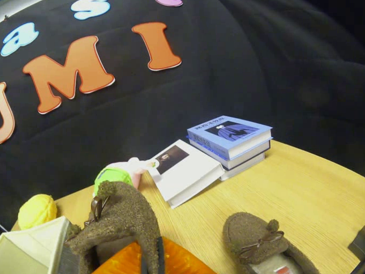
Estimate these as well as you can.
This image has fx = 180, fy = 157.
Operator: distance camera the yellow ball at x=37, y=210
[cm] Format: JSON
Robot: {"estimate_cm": 34.8}
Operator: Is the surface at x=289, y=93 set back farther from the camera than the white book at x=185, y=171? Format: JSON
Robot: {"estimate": true}
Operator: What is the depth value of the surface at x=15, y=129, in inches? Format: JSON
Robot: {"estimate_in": 20.2}
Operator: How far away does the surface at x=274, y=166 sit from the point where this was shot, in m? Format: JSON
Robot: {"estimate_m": 0.428}
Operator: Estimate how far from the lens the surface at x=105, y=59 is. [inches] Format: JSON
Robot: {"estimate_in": 23.9}
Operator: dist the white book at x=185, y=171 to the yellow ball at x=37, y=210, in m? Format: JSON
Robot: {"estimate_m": 0.472}
